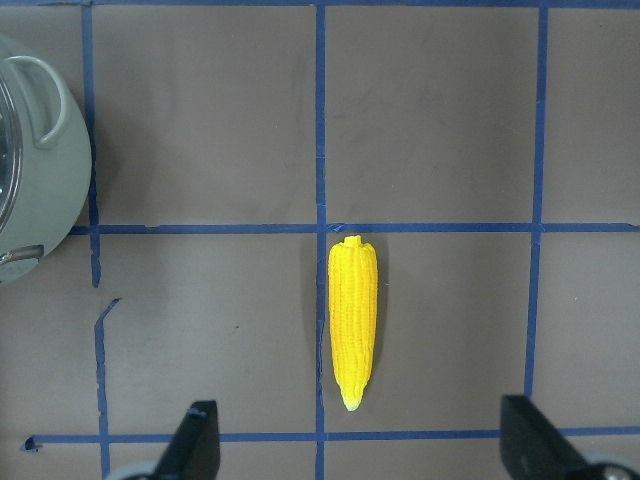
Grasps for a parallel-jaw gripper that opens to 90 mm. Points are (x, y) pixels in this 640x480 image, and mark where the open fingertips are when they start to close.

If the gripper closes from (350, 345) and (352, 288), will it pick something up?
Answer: No

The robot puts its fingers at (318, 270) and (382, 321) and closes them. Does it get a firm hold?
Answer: Yes

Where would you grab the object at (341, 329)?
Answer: [[319, 322], [384, 321]]

